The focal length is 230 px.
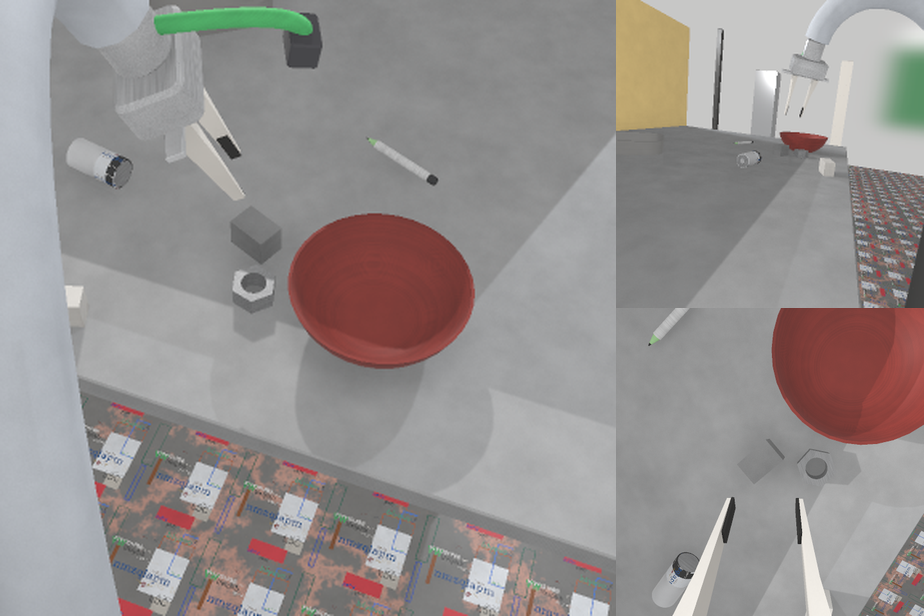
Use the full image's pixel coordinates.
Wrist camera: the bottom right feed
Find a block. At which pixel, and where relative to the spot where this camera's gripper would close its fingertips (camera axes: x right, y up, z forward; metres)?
[761,460], offset (-0.006, 0.029, 0.090)

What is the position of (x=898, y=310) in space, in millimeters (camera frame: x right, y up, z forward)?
(130, 152, 223)

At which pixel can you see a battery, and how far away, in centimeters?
(675, 580), 28.0 centimeters

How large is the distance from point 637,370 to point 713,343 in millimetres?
102

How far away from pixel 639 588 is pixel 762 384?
0.326 m

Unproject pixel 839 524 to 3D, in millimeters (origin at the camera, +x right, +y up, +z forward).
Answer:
(86, -78, 278)

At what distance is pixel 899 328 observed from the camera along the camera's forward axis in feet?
0.756

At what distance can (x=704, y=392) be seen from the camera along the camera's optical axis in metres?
0.279

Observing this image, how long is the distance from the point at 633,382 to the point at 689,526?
195mm

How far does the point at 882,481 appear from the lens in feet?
0.867

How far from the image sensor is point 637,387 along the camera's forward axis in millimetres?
290

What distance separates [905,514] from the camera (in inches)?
10.46

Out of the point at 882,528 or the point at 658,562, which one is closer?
the point at 882,528

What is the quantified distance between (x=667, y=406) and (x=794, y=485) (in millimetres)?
185

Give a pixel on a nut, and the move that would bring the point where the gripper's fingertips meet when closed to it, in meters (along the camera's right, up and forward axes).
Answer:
[819, 478], offset (0.059, 0.010, 0.099)

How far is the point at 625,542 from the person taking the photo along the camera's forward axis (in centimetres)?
32.1

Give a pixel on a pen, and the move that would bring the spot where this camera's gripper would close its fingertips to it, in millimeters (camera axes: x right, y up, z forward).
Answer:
(667,324), offset (-114, 187, 108)

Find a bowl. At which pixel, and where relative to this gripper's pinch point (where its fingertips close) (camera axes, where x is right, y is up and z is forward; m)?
[868, 368], offset (0.113, 0.133, 0.089)

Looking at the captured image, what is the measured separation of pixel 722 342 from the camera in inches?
10.59

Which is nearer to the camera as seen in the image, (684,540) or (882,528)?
(882,528)

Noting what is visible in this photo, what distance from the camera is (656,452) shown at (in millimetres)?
298
